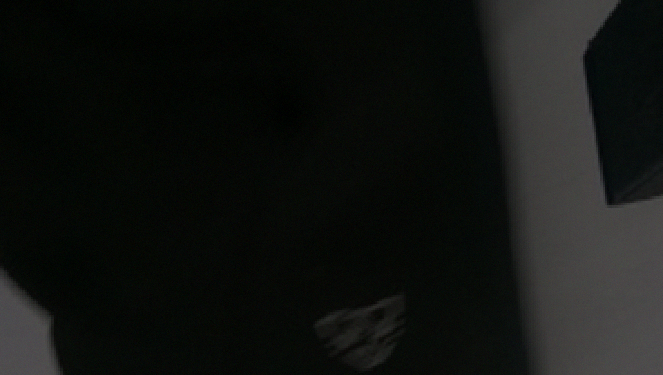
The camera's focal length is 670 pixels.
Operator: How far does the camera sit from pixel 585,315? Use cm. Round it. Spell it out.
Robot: Sixteen centimetres.
